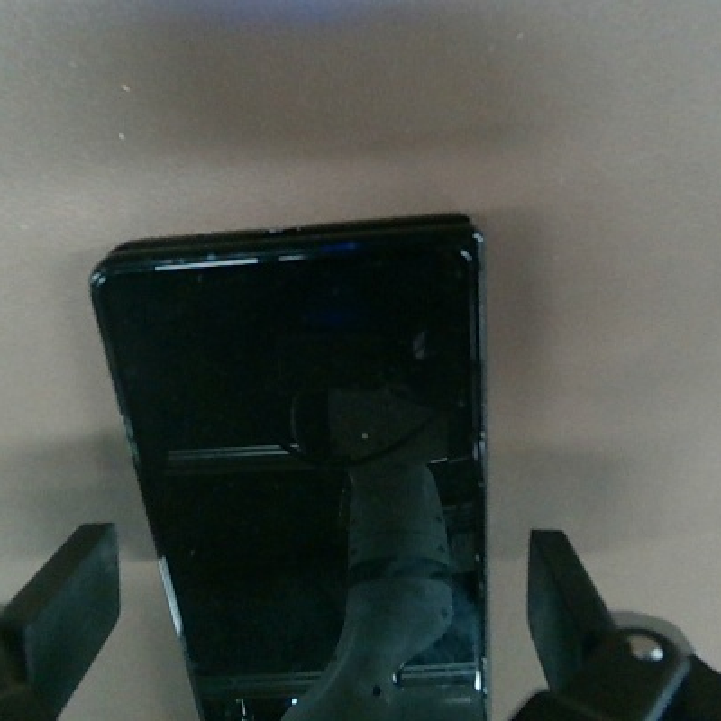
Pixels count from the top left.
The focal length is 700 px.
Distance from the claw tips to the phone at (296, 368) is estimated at 5.5 cm.
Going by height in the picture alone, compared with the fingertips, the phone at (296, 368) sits higher.
